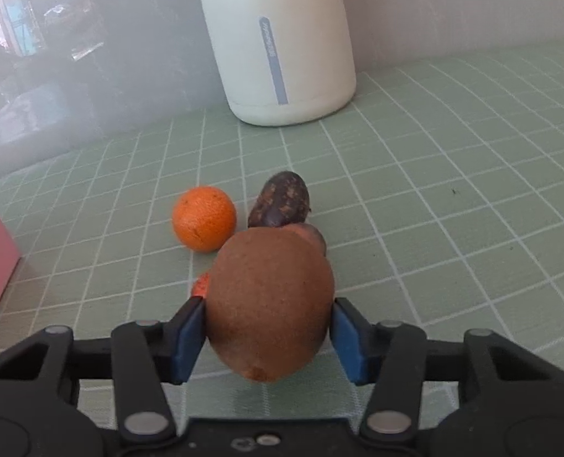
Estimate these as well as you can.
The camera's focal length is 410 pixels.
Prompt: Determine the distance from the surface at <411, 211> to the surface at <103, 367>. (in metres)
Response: 0.199

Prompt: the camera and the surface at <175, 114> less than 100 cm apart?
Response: Yes

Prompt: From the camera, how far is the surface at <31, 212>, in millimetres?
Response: 346

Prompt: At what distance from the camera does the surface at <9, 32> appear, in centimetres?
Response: 38.3

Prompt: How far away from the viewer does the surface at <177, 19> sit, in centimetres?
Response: 41.0

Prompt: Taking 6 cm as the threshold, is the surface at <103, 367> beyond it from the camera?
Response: Yes

